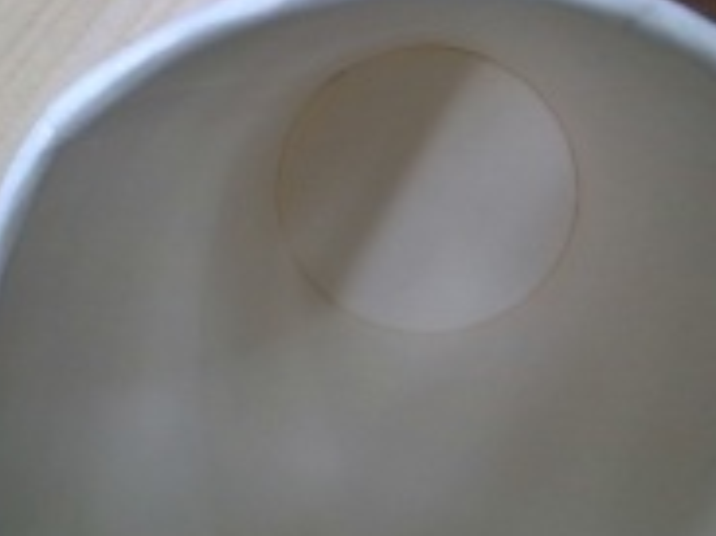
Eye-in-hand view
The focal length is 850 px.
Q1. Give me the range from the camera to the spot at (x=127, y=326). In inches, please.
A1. 3.6 inches.

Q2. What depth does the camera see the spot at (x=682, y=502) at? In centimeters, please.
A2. 8.9 centimeters.

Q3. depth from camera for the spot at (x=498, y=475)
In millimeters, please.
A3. 118 millimeters.

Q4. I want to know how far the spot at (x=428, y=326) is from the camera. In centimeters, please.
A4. 17.4 centimeters.

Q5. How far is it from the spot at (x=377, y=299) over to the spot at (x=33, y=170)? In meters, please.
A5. 0.114 meters.

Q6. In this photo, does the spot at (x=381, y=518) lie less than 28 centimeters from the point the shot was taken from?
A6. Yes.

